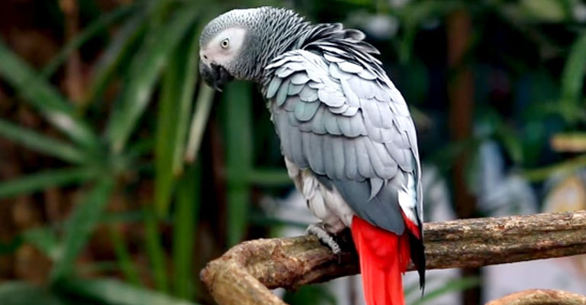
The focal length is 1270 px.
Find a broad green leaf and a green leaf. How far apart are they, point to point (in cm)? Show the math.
Broad green leaf: at (239, 158), depth ≈ 134.6 cm
Green leaf: at (172, 119), depth ≈ 131.6 cm
Gap across the image ≈ 7.9 cm
Depth gap = 134.6 - 131.6 = 3.0 cm
Straight-line distance = √(gap across the image² + depth gap²) = √(7.9² + 3.0²) = 8.5 cm
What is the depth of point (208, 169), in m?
1.461
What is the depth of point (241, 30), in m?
1.069
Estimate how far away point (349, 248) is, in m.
1.002
